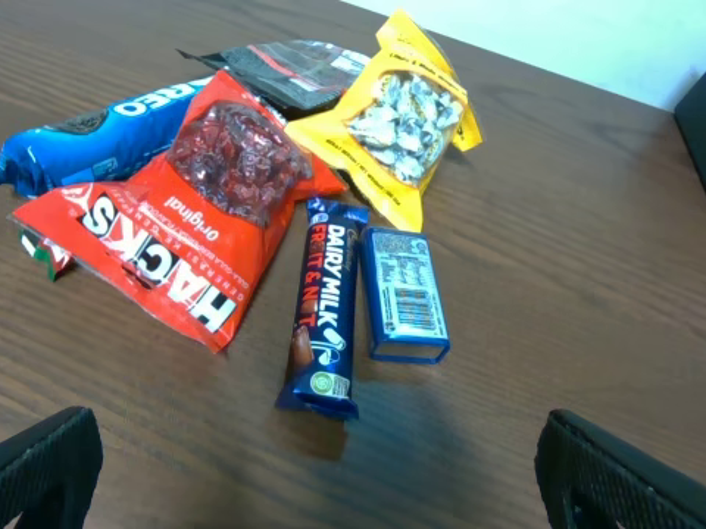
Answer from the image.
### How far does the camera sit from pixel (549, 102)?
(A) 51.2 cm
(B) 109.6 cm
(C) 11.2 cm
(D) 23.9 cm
A

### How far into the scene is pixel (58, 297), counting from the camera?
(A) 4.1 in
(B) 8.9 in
B

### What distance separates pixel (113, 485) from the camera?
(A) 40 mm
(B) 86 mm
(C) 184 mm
C

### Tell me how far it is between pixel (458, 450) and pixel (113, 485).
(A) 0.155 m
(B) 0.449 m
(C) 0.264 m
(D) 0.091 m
A

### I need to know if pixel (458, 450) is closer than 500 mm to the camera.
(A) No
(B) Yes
B

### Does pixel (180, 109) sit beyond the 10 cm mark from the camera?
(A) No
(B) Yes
B

